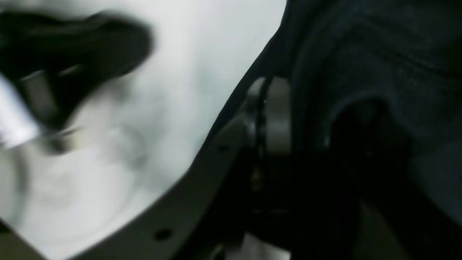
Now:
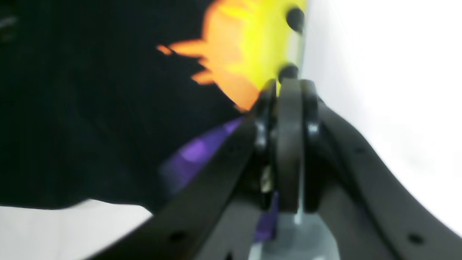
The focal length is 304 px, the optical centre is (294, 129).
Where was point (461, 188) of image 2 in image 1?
out of view
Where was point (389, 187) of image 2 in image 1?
on the gripper
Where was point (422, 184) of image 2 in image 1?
out of view
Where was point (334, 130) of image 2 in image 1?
on the gripper
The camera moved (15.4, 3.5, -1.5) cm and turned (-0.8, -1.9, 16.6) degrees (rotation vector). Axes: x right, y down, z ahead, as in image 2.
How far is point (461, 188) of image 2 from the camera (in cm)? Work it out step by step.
In image 1: out of view, so can't triangulate
Depth: about 16.8 cm
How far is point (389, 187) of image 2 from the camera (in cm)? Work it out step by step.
In image 1: it moves with the camera, so can't triangulate
Depth: about 7.1 cm
